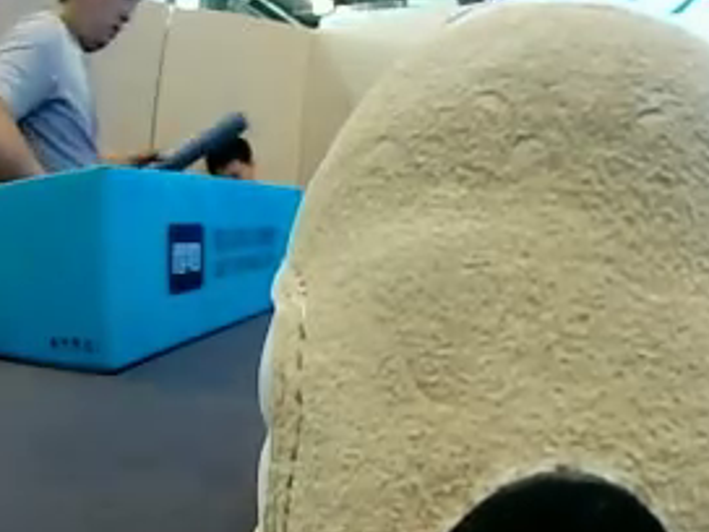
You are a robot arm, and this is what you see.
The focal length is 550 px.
the depth at the surface at column 483, row 215?
Answer: 2.4 inches
Is it more than 1 inch from the camera to the surface at column 553, row 402? Write 1 for yes and 0 for no.
Answer: 1
How far away from the viewer does the surface at column 569, row 418 sit?
Answer: 2.0 inches
The surface at column 423, row 236 closer than the surface at column 147, row 225? Write 1 for yes and 0 for no.
Answer: 1
What's the depth to the surface at column 368, row 345?
Answer: 2.4 inches
Depth to the surface at column 134, row 455, please.
Answer: 9.2 inches
How distant is the surface at column 134, row 455 from the surface at column 569, row 418?
Answer: 9.2 inches
